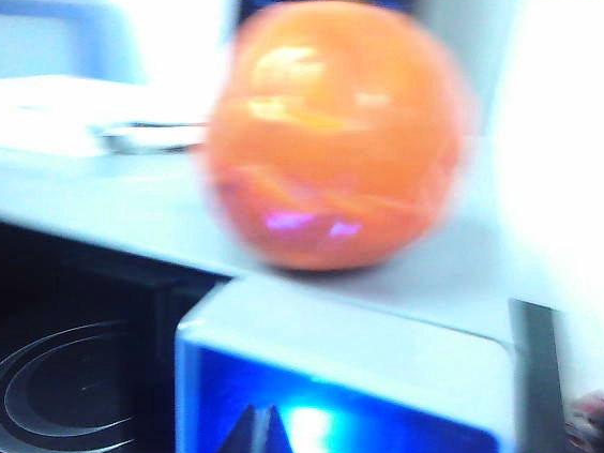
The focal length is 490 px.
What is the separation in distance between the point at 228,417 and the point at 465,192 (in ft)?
0.544

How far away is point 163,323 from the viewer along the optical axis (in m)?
0.166

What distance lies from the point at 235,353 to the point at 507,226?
0.441ft

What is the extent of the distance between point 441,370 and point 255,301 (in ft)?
0.165

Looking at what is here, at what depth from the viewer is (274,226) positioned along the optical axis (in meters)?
0.122

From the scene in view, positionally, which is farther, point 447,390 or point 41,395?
point 41,395

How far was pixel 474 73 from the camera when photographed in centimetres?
64.1

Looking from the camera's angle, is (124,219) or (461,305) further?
(124,219)

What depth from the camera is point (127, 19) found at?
0.789 m

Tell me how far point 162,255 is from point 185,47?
695mm

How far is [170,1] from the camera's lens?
0.753 m

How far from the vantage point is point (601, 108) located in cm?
44.0

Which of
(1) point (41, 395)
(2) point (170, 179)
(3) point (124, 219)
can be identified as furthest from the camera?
(1) point (41, 395)

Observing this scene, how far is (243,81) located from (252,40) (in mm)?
14

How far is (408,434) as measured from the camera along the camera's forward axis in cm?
10.7

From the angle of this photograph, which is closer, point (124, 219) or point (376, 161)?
point (376, 161)

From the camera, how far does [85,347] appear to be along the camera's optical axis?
1.456 feet

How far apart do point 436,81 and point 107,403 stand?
0.365m

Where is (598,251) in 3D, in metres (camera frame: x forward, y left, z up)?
(0.483, -0.294, -0.024)

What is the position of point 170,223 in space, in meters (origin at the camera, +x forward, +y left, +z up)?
(0.174, 0.047, 0.001)

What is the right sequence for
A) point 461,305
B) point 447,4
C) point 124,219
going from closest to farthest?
1. point 461,305
2. point 124,219
3. point 447,4

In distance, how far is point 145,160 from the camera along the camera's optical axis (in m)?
0.243

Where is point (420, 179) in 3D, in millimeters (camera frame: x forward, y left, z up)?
(119, -29, 12)
